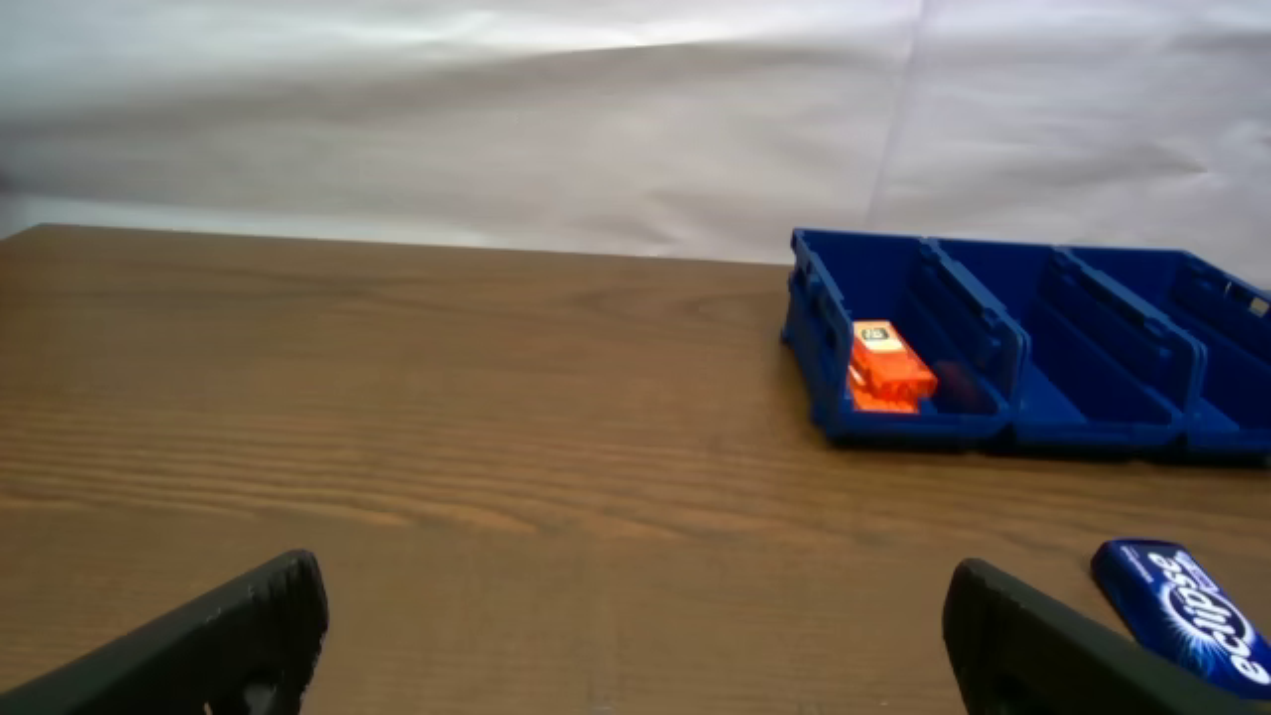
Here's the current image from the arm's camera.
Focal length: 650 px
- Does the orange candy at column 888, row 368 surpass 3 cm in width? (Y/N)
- Y
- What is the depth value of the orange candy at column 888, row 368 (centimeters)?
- ~38.6 cm
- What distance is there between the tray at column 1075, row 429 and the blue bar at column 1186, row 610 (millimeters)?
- ~120 mm
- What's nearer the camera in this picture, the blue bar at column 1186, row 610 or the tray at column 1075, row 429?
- The blue bar
